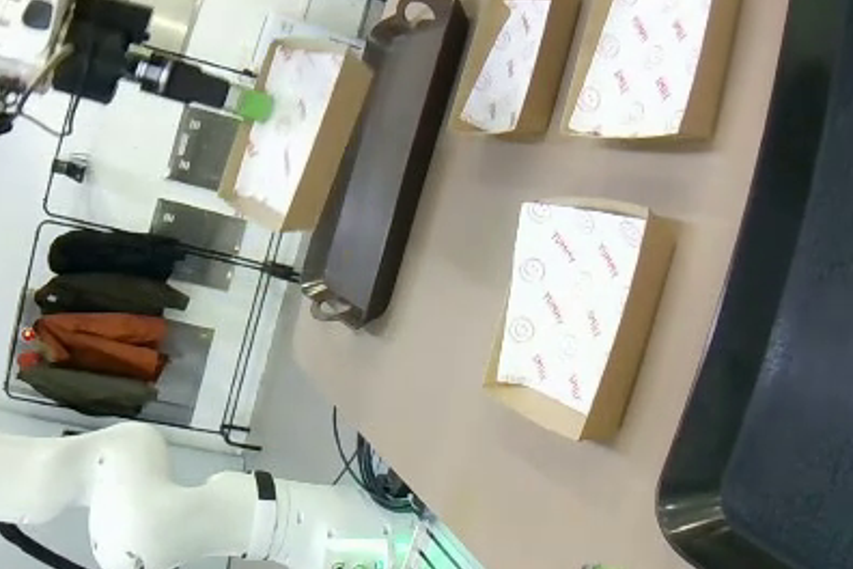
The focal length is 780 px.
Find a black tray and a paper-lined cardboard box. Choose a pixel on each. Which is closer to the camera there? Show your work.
Black tray: at (849, 466), depth ≈ 29.2 cm
Paper-lined cardboard box: at (591, 268), depth ≈ 49.3 cm
Comparison: 29.2 < 49.3
Closer to the camera: black tray
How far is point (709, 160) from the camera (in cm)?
41.9
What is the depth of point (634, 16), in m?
0.49
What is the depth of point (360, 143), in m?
1.01
